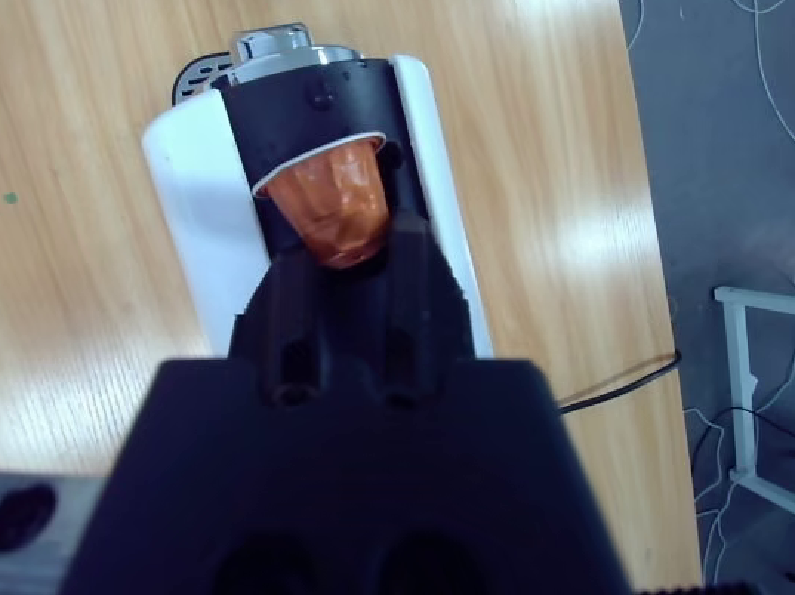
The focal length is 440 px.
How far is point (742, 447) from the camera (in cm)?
156.6
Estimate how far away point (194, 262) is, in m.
0.134
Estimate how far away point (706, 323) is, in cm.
149.0
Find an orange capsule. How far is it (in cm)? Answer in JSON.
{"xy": [336, 209], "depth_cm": 10.3}
